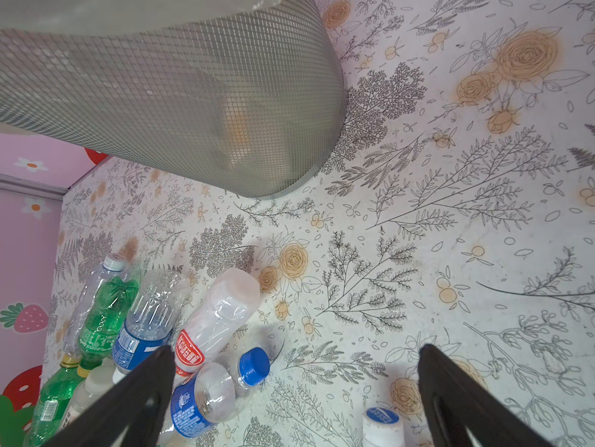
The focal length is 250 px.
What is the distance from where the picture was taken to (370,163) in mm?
270

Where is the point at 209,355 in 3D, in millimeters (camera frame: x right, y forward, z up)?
(-102, 293, -143)

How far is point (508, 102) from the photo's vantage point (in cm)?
21.6

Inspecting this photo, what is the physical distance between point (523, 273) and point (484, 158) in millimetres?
93

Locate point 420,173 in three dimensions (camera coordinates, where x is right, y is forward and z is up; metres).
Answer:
(0.120, 0.243, 0.046)

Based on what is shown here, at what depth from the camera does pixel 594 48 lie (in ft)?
0.635

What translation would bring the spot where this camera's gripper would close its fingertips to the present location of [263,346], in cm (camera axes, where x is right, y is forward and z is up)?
(-3.9, 20.7, -8.9)

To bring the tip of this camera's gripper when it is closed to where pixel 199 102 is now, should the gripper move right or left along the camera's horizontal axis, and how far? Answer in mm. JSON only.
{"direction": "left", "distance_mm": 63}

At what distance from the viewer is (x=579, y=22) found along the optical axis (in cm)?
20.0

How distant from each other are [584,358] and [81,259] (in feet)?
2.704

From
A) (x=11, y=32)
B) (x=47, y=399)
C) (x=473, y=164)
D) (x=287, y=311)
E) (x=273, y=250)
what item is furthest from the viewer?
(x=47, y=399)

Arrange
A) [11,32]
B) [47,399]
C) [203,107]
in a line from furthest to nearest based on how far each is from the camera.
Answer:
[47,399] → [203,107] → [11,32]

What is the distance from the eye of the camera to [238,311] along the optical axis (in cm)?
26.5

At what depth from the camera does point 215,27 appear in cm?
13.6

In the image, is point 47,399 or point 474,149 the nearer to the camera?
point 474,149

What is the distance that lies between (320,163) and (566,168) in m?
0.207

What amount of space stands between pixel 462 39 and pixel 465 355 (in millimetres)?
273

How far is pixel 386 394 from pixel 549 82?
0.284 metres

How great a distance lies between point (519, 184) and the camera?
20.4 centimetres

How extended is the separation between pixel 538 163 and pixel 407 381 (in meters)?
0.200

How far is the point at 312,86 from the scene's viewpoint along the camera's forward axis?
0.722ft

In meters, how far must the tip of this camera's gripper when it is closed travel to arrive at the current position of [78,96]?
0.158

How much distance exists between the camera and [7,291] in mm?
625

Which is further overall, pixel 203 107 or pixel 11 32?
pixel 203 107

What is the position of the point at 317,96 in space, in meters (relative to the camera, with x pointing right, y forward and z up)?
(0.019, 0.232, 0.112)

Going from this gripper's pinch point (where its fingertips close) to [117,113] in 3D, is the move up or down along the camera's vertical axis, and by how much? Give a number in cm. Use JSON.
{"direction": "up", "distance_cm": 10.8}

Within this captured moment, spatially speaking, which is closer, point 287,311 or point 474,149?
point 474,149
